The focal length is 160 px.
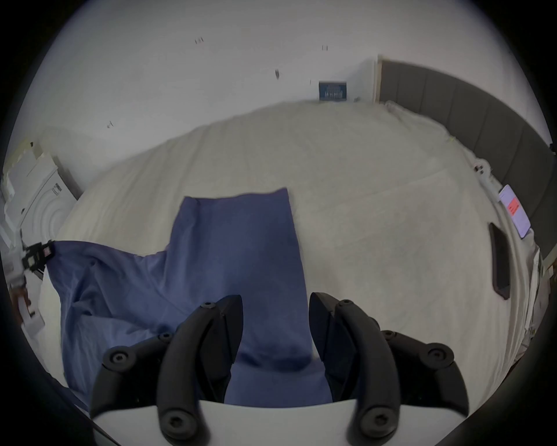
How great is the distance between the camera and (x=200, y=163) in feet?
1.139

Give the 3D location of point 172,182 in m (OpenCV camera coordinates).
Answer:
(-0.239, -0.093, 0.316)

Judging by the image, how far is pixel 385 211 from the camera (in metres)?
0.201

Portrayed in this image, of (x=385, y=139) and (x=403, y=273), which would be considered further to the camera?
(x=385, y=139)

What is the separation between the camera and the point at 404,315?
0.397 feet

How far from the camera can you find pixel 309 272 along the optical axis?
167 mm

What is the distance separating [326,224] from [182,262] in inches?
7.24

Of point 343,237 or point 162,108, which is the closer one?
point 343,237

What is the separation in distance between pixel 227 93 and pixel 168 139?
38.6 cm

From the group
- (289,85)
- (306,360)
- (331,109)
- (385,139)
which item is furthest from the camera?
(289,85)

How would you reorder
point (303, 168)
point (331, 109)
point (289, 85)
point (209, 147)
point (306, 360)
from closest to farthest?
point (306, 360) → point (303, 168) → point (209, 147) → point (331, 109) → point (289, 85)

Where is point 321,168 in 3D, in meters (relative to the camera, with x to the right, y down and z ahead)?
(0.074, -0.096, 0.272)

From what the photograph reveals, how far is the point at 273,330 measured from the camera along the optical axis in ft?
0.437

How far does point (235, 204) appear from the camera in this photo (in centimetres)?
22.6

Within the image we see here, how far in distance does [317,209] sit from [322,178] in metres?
0.069

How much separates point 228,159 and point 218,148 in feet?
0.297

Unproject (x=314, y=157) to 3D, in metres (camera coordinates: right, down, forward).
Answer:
(0.070, -0.127, 0.297)

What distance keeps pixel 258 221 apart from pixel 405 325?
208 mm

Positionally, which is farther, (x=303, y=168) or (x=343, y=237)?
(x=303, y=168)

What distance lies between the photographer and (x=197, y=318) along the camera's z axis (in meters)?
0.068

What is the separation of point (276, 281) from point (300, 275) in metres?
0.025

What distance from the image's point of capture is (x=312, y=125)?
41.1 centimetres

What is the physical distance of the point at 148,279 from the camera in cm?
16.5
